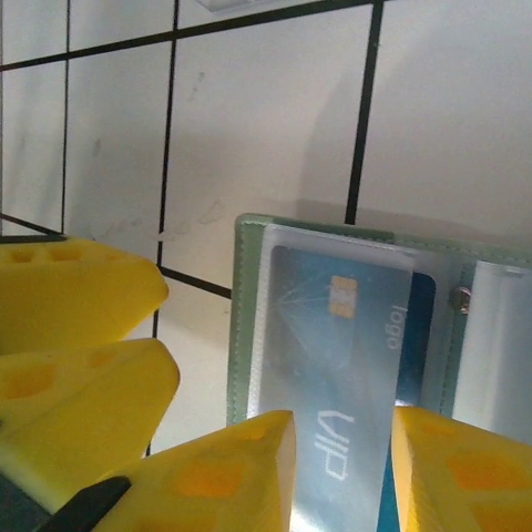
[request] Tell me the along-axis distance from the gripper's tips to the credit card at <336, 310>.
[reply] Approx. 3.9 cm.
